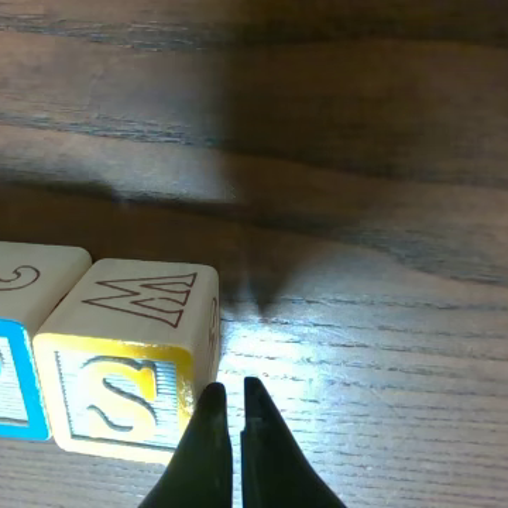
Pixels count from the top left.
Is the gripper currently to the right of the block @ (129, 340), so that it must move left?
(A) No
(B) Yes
(B) Yes
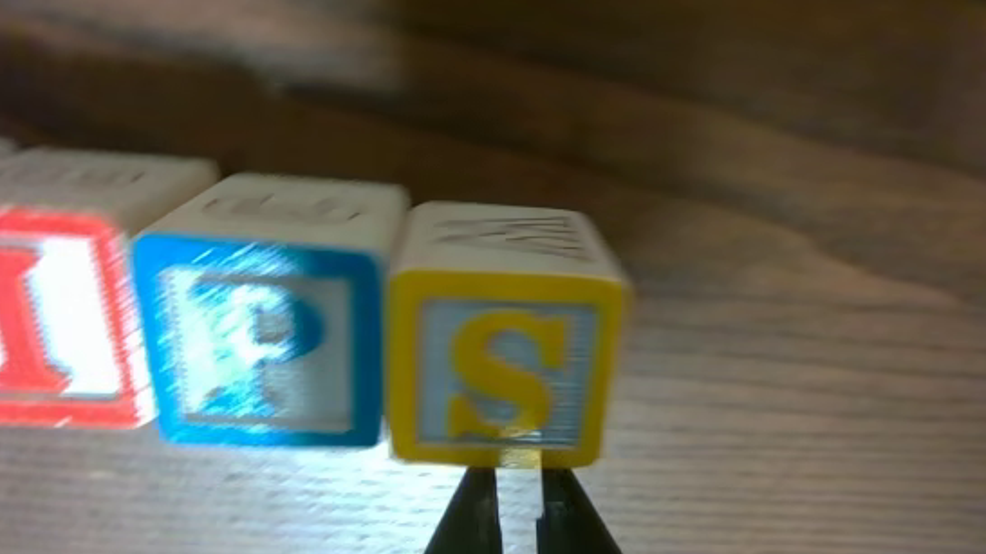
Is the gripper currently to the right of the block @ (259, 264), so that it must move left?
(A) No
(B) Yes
(B) Yes
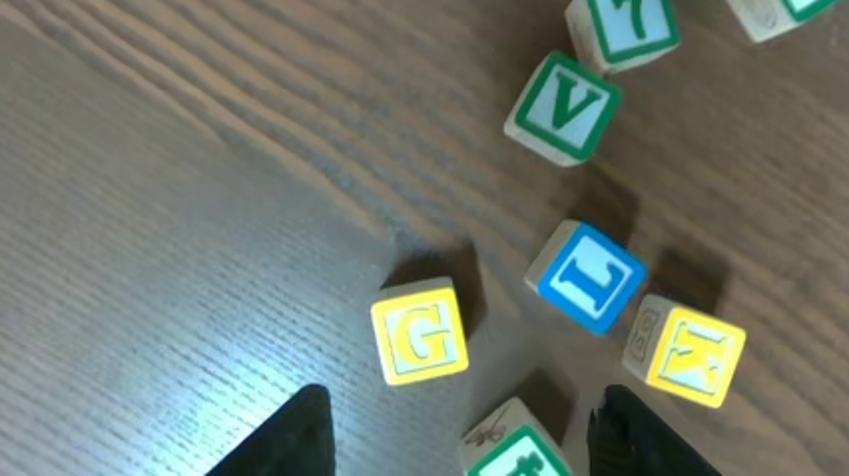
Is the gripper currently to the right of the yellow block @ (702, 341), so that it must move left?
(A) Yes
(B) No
(B) No
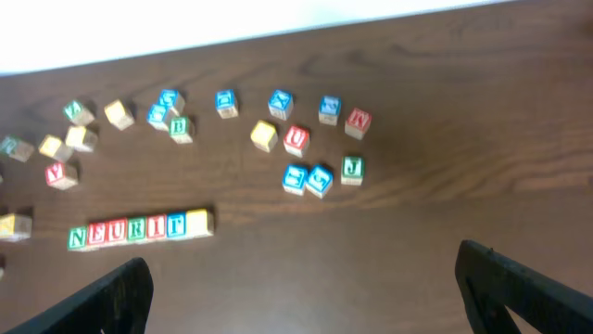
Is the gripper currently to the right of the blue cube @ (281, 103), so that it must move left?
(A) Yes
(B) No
(A) Yes
